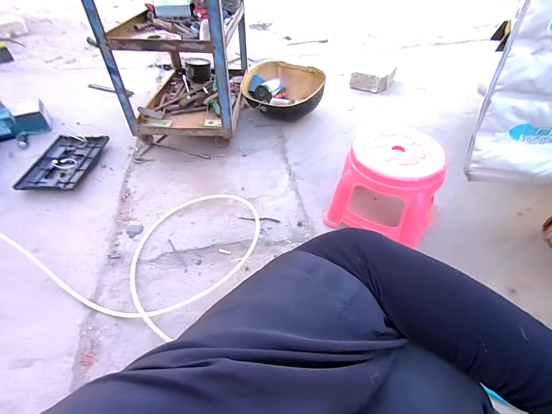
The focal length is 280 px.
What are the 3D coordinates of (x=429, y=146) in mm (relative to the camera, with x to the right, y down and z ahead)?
(420, -165, 769)

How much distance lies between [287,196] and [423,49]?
1569mm

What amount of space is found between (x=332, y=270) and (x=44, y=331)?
807 millimetres

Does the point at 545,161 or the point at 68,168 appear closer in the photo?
the point at 545,161

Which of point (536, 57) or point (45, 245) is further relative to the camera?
point (45, 245)

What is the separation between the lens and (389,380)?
182 mm

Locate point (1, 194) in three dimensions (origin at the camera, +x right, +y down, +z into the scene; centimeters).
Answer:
(-94.5, -4.3, 99.6)

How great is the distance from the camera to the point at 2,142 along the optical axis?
1.161 meters

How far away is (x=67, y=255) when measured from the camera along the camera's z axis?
0.845 meters

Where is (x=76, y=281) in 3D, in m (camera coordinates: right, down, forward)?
(-0.539, 0.203, 0.779)

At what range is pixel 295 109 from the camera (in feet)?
4.324

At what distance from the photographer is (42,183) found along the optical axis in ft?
3.371

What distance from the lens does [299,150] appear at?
3.893ft

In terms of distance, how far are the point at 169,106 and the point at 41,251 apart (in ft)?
2.385

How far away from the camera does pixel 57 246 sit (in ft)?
2.873

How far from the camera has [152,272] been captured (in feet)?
2.667

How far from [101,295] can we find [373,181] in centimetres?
78.0

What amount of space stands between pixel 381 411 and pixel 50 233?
3.511 ft

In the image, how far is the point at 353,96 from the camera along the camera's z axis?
144.8cm

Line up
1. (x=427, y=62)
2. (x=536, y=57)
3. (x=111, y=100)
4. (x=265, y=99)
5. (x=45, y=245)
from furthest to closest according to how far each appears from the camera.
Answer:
(x=427, y=62) → (x=111, y=100) → (x=265, y=99) → (x=45, y=245) → (x=536, y=57)

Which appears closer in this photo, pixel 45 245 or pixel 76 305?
pixel 76 305

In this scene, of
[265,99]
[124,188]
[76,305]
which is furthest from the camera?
[265,99]

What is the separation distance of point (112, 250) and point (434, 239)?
3.260ft
